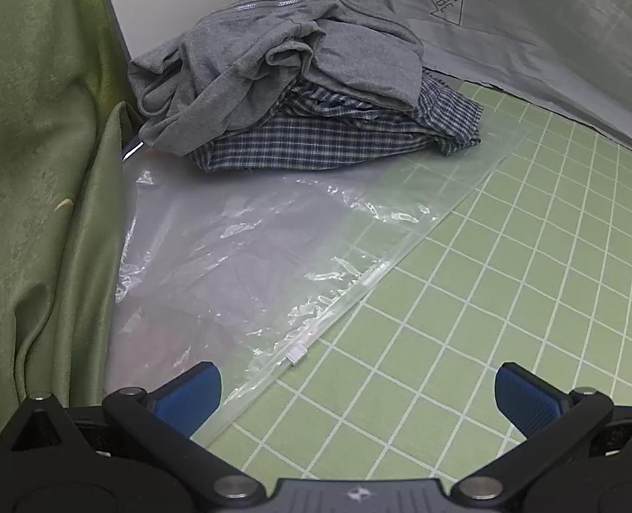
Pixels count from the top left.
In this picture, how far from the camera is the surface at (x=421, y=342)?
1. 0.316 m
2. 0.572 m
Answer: 1
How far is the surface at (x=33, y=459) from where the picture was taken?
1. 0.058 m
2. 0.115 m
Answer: 1
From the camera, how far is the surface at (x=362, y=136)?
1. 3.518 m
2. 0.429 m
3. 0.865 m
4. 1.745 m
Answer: 2
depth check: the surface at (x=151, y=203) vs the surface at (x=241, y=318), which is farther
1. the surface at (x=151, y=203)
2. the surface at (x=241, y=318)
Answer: 1
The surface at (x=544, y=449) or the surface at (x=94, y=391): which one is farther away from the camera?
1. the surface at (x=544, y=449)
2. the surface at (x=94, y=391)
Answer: 2
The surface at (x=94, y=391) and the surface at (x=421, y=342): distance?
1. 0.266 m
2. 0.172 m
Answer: 1
